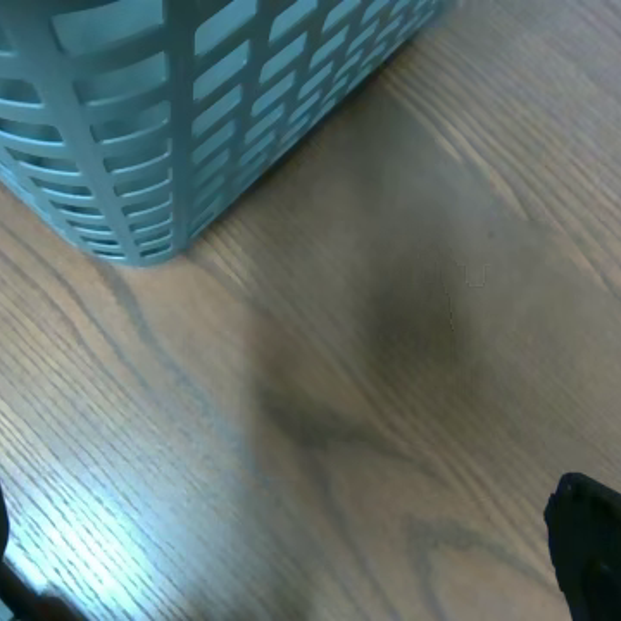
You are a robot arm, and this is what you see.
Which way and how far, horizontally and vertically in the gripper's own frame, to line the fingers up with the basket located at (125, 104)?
Left by 41 millimetres / up by 55 millimetres
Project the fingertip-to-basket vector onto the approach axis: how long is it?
96 millimetres
